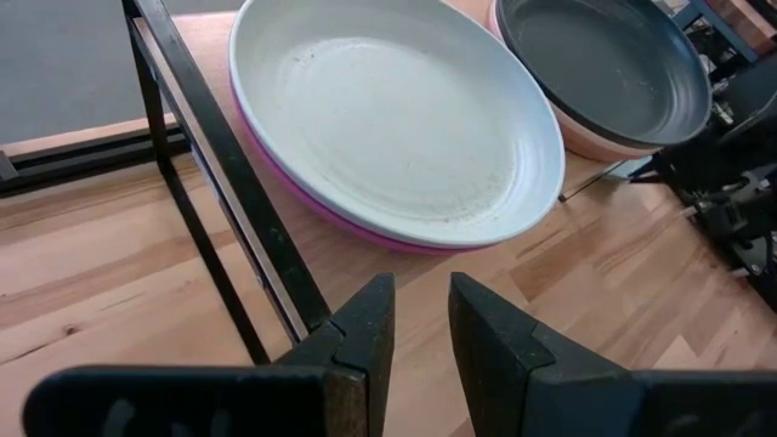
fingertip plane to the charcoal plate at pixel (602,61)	296 mm
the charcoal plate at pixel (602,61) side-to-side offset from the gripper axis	right by 186 mm
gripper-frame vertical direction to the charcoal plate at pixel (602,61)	up
